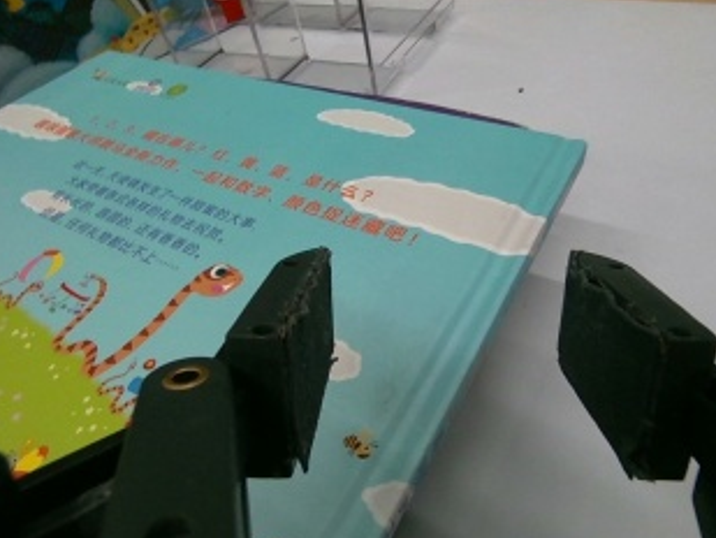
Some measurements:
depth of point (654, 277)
Roughly 19.1 cm.
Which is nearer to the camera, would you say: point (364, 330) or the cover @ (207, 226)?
Point (364, 330) is closest.
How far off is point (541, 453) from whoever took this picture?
It's roughly 15.5 cm from the lens.
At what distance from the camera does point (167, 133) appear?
The depth is 24.7 cm.
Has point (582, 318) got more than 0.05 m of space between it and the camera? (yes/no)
yes
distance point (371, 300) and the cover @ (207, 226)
The distance is about 7.9 cm.
